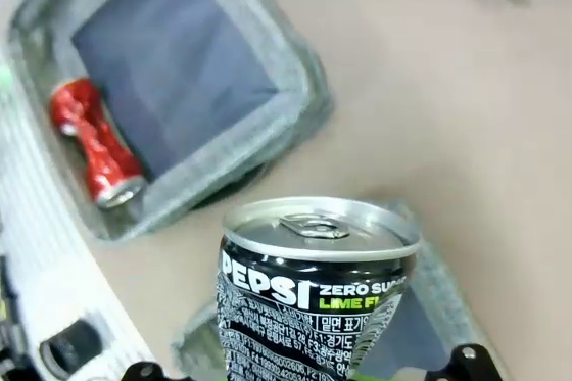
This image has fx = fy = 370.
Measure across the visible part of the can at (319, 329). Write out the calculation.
Physical span ≈ 4.3 cm
Opposite edges: (218, 318), (379, 336)
Span in the image = √((379 - 218)² + (336 - 318)²) = 162 px
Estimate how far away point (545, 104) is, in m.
0.250
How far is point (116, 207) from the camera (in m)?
0.328
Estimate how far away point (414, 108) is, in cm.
27.9
